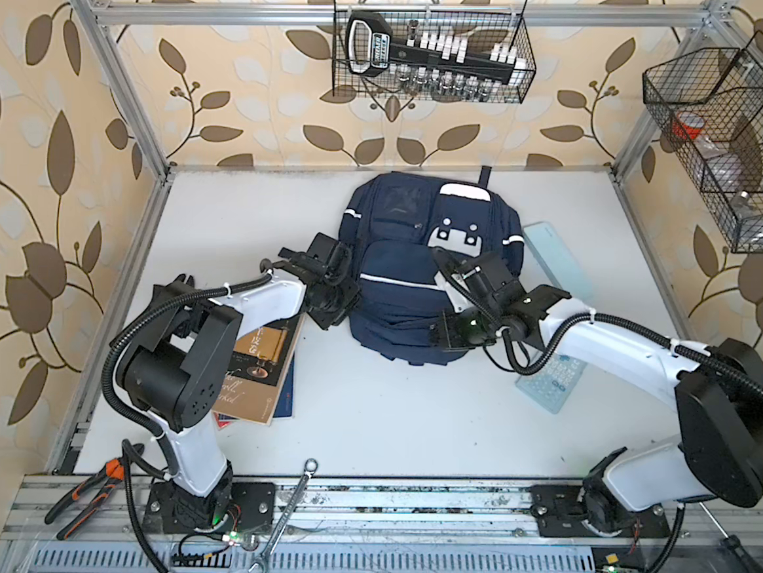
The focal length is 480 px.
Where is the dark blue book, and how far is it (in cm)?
(285, 398), 85.1 cm
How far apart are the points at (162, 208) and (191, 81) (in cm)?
31.3
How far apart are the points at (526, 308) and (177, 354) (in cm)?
43.7
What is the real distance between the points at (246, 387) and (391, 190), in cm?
52.4
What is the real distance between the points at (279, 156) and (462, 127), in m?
0.467
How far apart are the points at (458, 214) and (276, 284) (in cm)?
54.6
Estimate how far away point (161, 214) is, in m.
1.151
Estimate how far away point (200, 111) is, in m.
1.140
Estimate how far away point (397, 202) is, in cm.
110.1
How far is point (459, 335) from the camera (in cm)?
77.3
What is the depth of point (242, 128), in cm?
118.4
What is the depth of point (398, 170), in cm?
124.4
